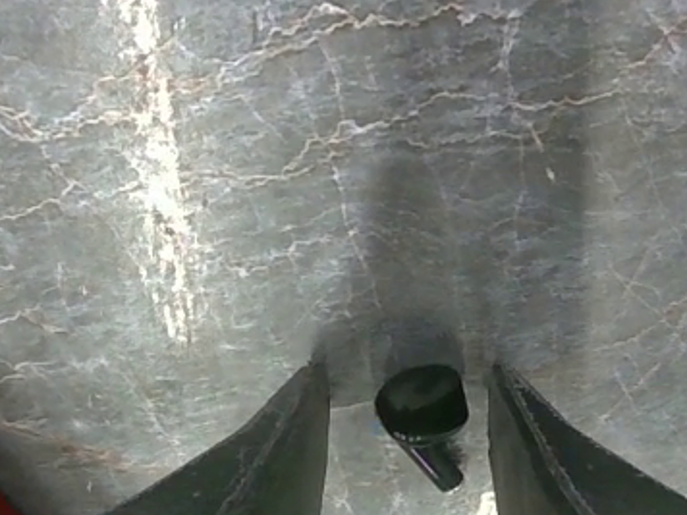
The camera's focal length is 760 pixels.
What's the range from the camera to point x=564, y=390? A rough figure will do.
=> 15 centimeters
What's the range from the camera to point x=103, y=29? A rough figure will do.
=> 13 centimeters
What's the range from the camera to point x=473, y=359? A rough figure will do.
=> 15 centimeters
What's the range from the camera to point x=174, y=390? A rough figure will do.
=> 16 centimeters
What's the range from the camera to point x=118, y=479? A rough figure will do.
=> 17 centimeters
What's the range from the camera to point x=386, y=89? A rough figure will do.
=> 13 centimeters
